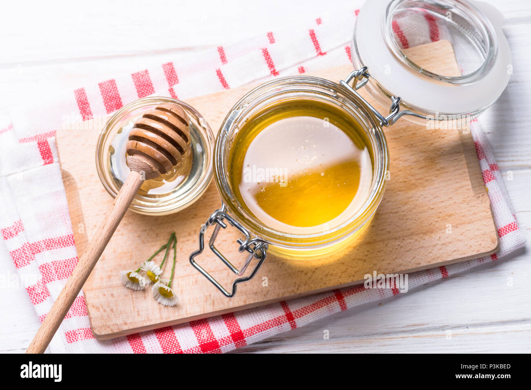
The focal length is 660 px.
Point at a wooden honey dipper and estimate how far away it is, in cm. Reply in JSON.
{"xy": [145, 164], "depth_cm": 37.5}
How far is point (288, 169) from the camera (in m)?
0.371
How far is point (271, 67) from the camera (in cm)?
43.1
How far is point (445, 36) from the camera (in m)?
0.427
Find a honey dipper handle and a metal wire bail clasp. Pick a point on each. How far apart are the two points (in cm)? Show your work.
Honey dipper handle: at (86, 264), depth ≈ 36.8 cm
Metal wire bail clasp: at (244, 245), depth ≈ 35.2 cm
Offset across the image ≈ 8.9 cm
Depth offset = 36.8 - 35.2 = 1.6 cm
Total distance = √(offset across the image² + depth offset²) = √(8.9² + 1.6²) = 9.0 cm
